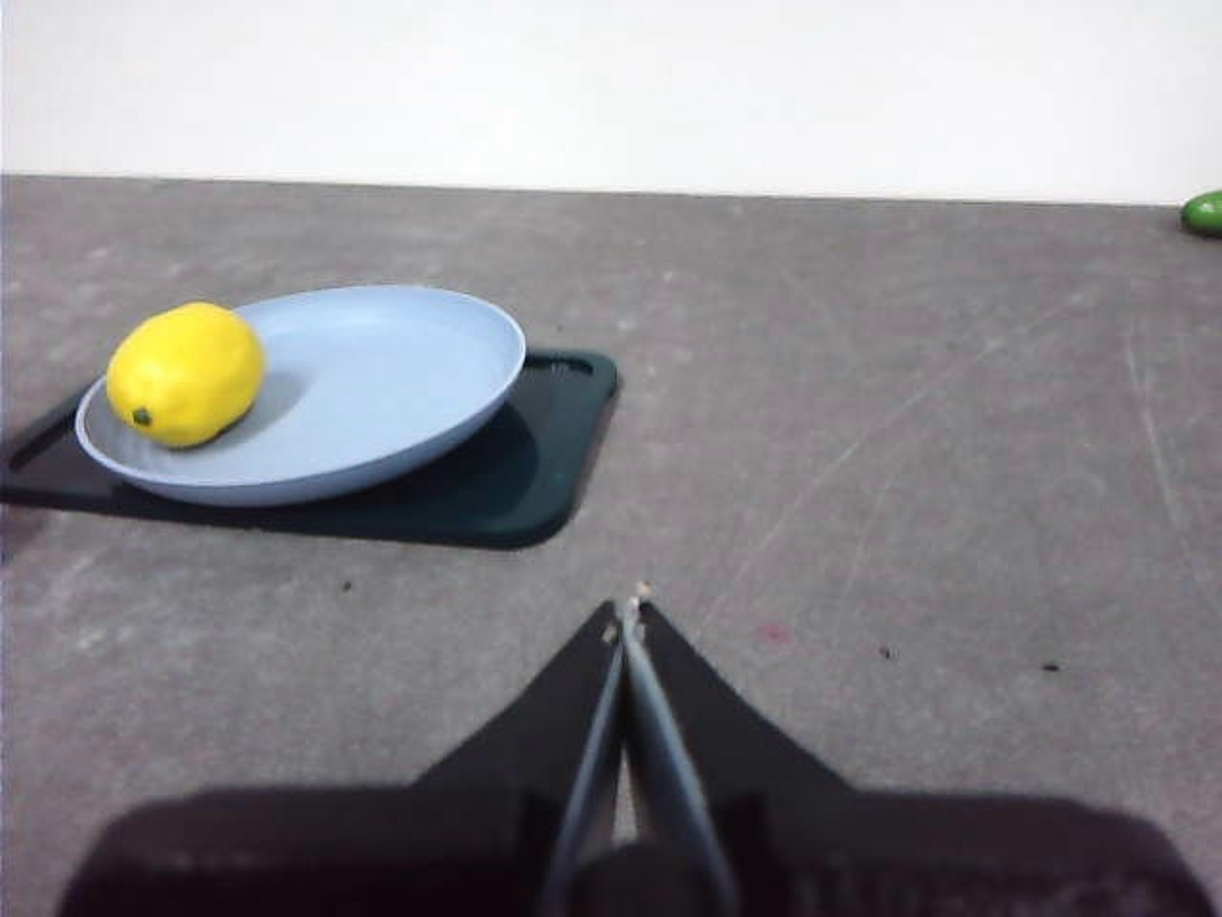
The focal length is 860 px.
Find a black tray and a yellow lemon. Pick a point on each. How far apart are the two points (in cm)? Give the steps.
Black tray: pixel (503, 491), depth ≈ 36.2 cm
Yellow lemon: pixel (184, 373), depth ≈ 36.6 cm
Offset in the image plane ≈ 14.4 cm
Depth offset = 36.6 - 36.2 = 0.4 cm
Distance = sqrt(offset in the image plane^2 + depth offset^2) = sqrt(14.4^2 + 0.4^2) = 14.4 cm
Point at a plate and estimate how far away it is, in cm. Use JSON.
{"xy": [384, 377], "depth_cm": 44.1}
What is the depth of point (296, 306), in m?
0.474
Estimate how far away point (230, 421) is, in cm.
39.1
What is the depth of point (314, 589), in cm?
32.3
